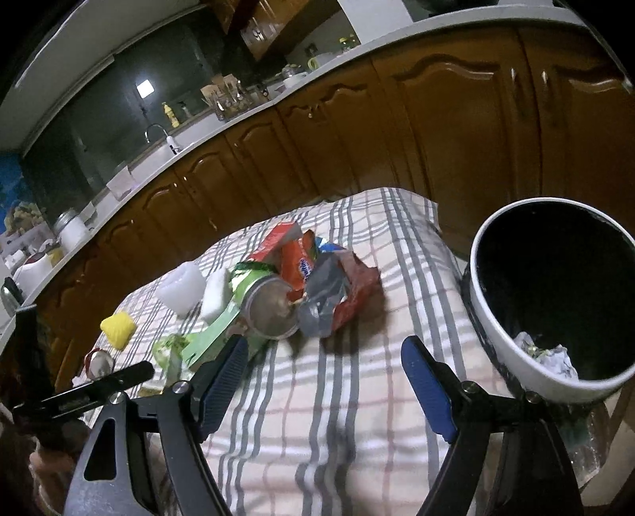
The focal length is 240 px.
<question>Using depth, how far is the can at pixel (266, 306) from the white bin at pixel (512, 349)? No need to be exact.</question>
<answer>Around 17 cm.</answer>
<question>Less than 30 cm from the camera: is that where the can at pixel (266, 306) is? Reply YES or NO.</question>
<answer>YES.</answer>
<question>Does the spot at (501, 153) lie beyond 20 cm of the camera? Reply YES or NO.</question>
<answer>YES.</answer>
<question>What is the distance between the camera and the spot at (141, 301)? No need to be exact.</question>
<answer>Around 47 cm.</answer>
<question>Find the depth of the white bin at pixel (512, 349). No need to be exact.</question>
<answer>Around 11 cm.</answer>
